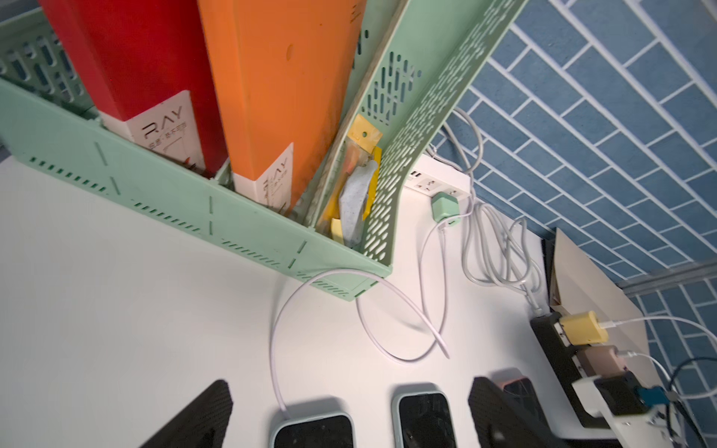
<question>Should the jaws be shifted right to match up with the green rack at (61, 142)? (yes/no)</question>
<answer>no</answer>
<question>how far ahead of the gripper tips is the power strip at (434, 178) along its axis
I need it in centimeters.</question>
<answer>35 cm</answer>
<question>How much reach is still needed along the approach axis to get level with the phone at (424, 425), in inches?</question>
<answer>4 in</answer>
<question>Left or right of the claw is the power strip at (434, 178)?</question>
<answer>right</answer>
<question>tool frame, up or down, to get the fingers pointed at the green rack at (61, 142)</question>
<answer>up</answer>
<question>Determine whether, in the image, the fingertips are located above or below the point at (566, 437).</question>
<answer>above</answer>
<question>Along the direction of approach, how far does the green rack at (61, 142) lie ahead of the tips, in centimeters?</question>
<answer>13 cm</answer>
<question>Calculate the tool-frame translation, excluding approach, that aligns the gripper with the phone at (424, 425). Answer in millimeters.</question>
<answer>79 mm to the right, then 197 mm down</answer>
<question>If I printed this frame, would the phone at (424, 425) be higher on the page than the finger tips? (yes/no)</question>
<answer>no</answer>
